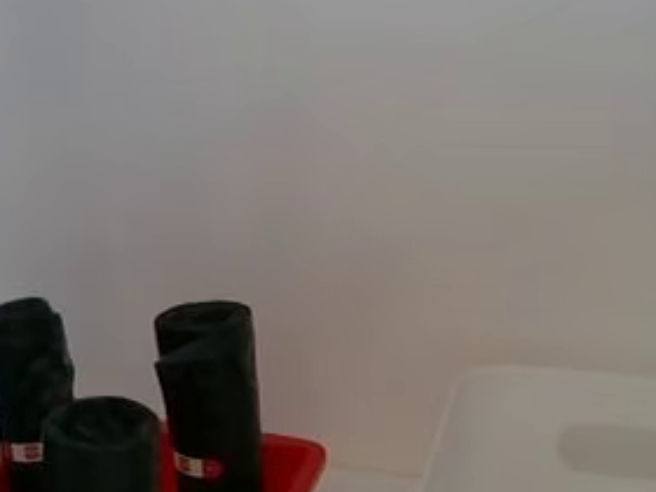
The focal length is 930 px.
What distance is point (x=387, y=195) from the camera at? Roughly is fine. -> 556 mm
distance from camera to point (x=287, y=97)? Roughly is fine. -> 553 mm
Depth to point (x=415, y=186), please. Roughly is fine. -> 549 mm
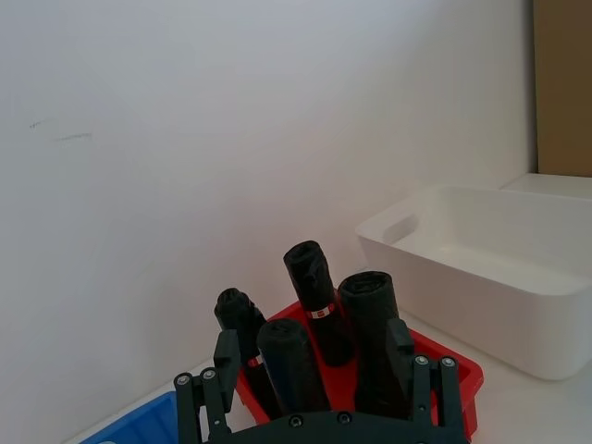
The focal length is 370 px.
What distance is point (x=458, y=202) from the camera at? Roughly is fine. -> 579 mm
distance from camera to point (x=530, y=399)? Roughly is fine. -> 348 mm
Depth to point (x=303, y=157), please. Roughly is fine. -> 562 mm
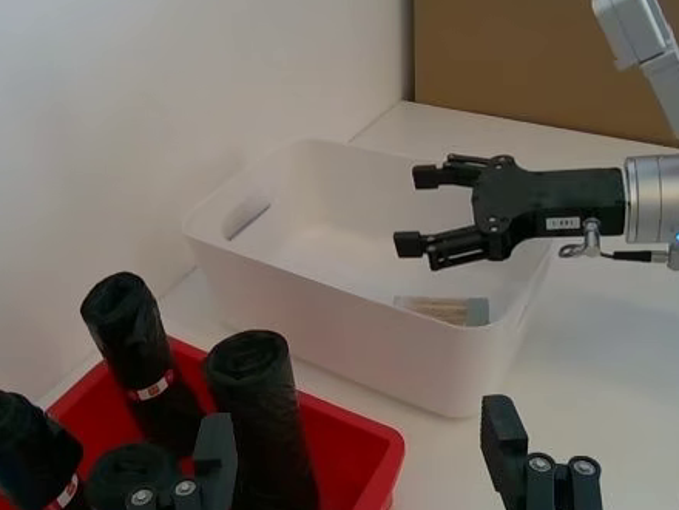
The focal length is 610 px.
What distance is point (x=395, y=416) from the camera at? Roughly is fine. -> 498 mm
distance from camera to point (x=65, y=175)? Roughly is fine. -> 504 mm
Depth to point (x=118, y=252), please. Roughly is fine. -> 576 mm
